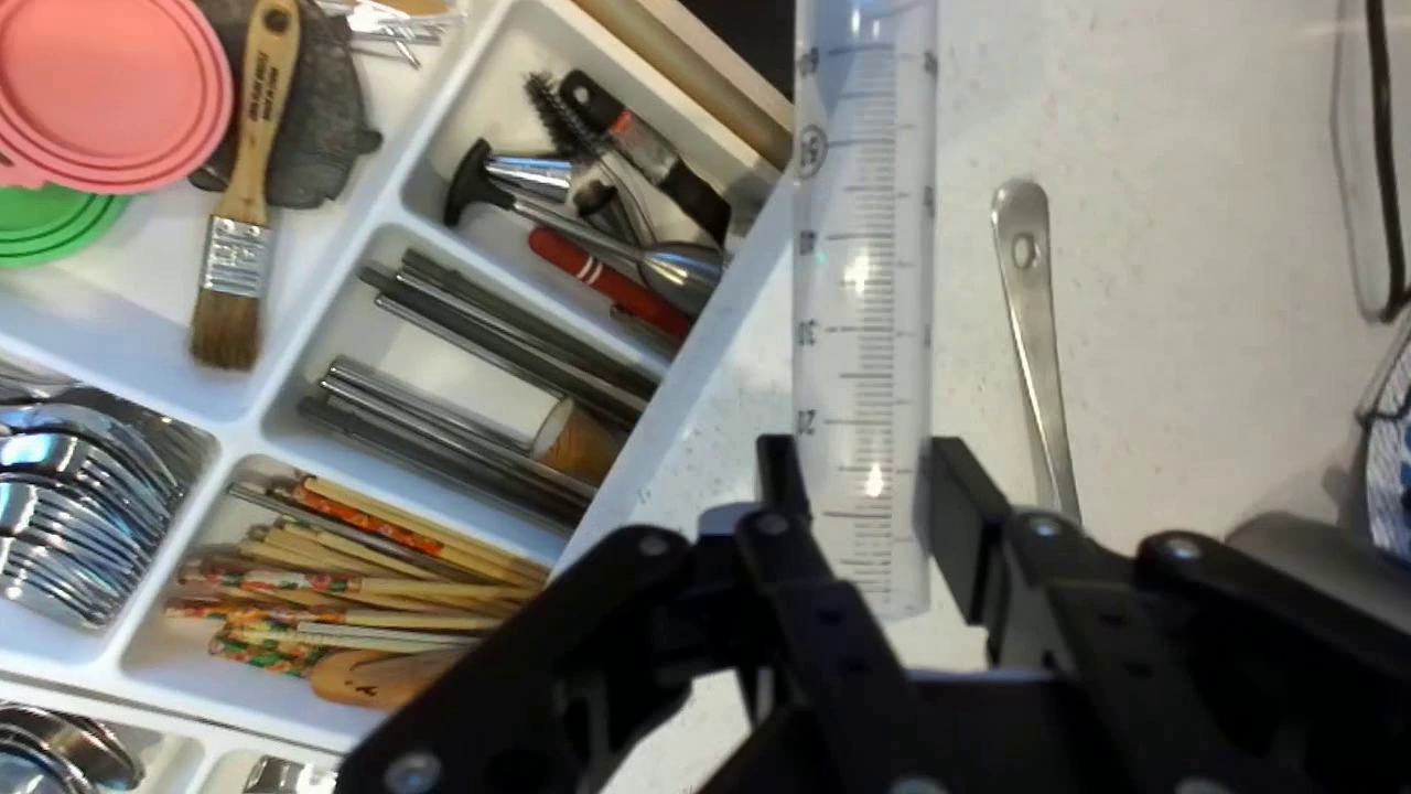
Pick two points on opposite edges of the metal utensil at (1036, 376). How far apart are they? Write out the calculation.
Physical size ≈ 15.5 cm
Endpoints: (1016, 180), (1049, 493)
Size in pixels = √((1049 − 1016)² + (493 − 180)²) = 315 px
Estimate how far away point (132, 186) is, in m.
0.328
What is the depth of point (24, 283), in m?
0.333
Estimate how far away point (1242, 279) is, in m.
0.447
